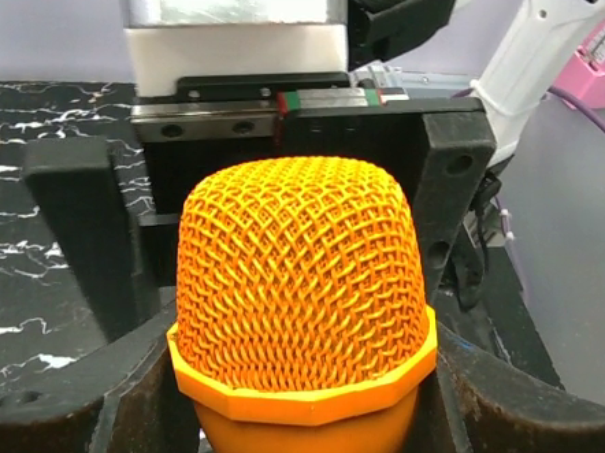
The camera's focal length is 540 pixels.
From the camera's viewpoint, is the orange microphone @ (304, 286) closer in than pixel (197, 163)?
yes
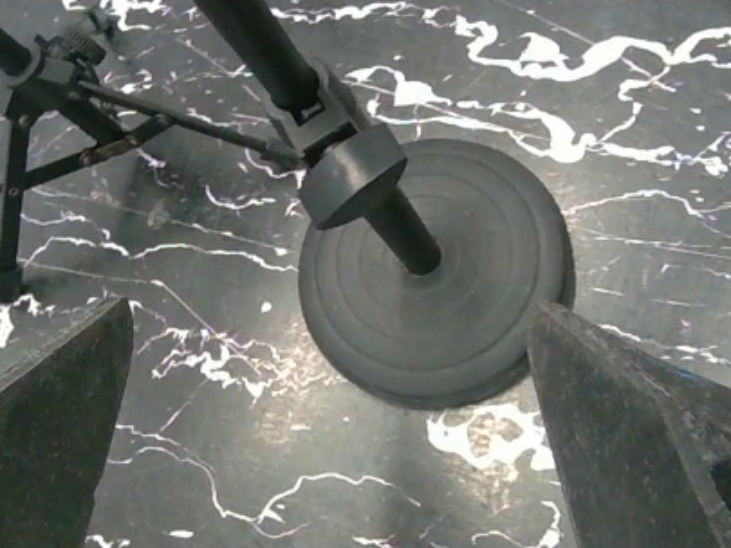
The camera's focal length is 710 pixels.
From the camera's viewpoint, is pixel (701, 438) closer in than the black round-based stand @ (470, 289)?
yes
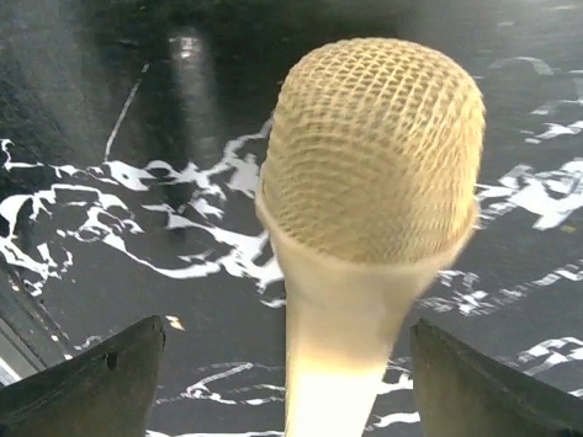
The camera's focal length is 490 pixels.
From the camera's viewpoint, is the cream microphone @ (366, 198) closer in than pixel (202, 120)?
yes
